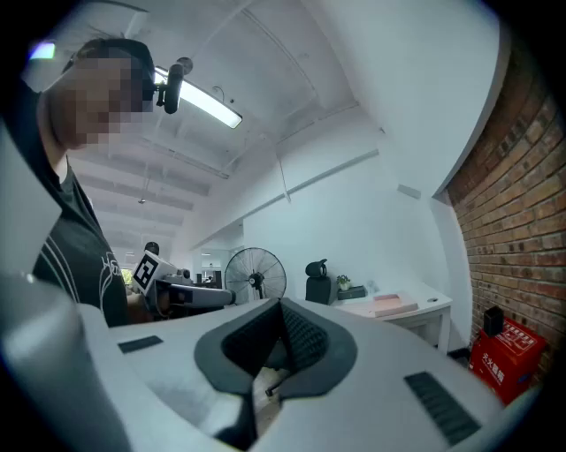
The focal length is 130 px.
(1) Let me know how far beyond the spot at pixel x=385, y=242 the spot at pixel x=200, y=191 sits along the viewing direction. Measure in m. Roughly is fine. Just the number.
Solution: 2.2
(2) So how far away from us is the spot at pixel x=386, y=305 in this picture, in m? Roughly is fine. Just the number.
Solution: 0.6
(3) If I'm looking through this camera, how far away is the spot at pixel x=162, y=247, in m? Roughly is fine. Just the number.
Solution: 4.2
